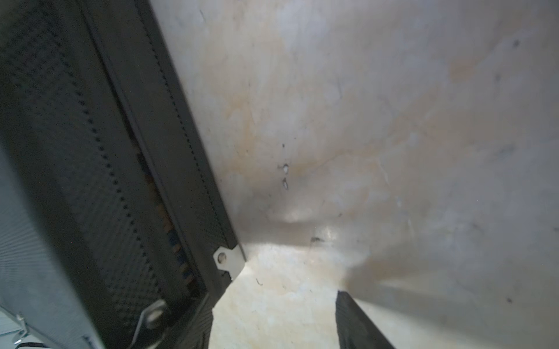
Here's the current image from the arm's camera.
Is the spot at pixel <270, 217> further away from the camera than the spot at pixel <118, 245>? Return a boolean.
true
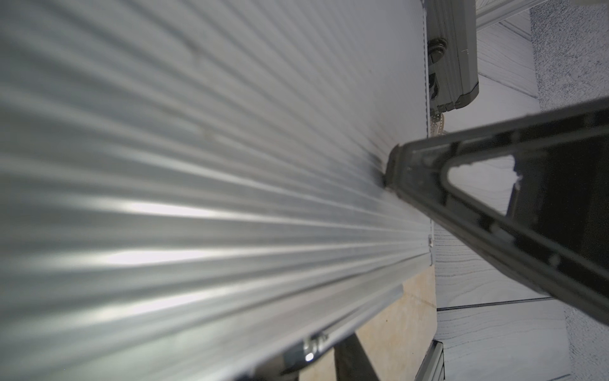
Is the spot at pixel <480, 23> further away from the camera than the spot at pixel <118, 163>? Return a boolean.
true
